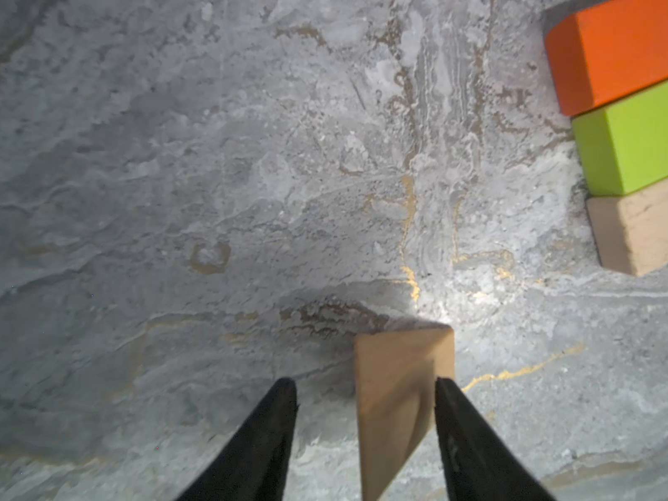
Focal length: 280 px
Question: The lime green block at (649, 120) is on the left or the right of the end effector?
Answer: Right.

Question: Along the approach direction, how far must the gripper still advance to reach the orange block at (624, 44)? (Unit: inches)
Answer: 2.0in.

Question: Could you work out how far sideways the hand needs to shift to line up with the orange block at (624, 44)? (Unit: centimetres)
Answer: Right: 8.8cm.

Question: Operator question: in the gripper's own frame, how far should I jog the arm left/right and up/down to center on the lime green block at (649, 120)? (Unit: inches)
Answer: Right: 3.9in; up: 3.1in.

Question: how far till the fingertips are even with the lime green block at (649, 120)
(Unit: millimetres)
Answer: 43mm.

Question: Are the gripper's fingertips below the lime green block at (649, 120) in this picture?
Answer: Yes.

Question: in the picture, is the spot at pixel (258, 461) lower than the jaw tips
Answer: Yes.

